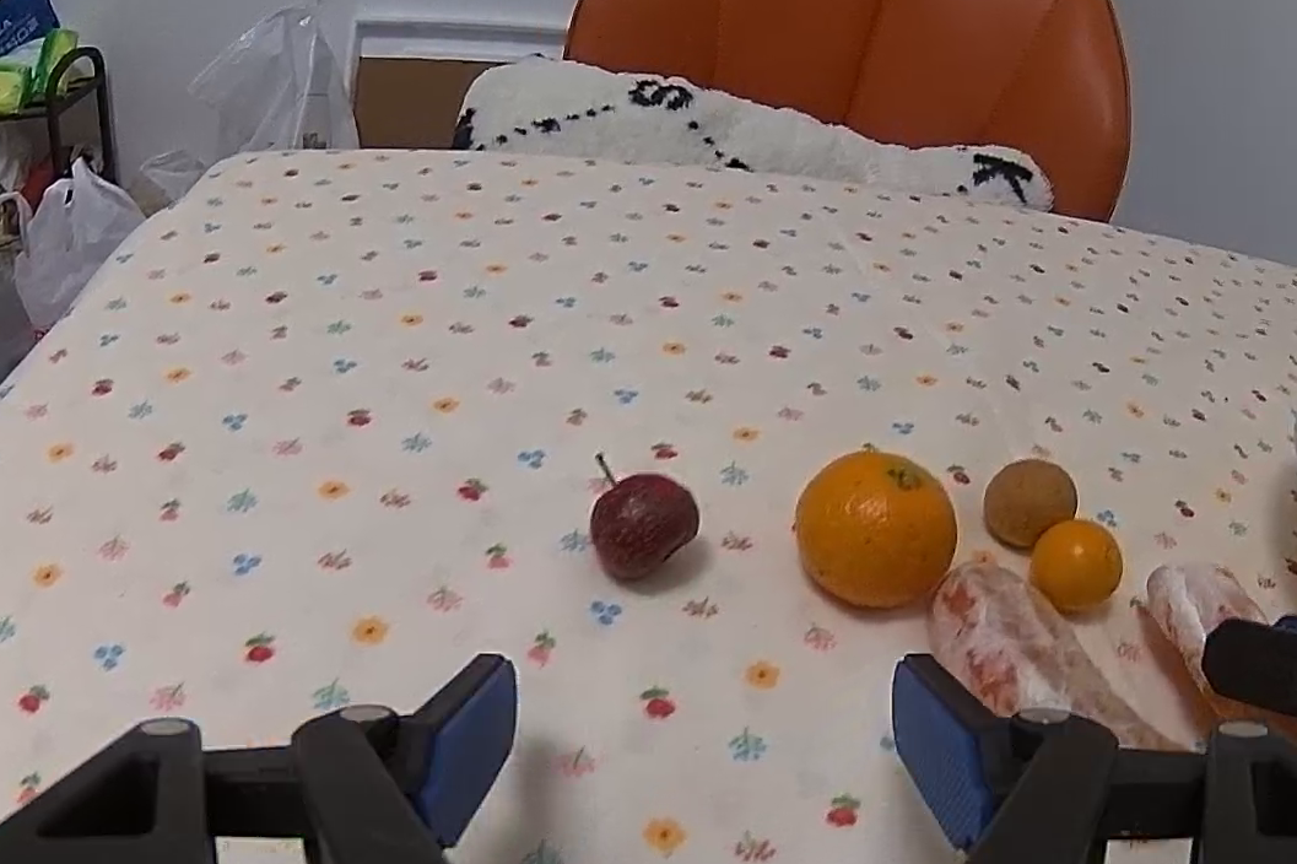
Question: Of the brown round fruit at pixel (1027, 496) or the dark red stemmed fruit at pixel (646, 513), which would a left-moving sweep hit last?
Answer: the dark red stemmed fruit

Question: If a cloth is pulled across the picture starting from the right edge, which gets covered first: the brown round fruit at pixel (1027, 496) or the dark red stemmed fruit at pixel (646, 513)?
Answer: the brown round fruit

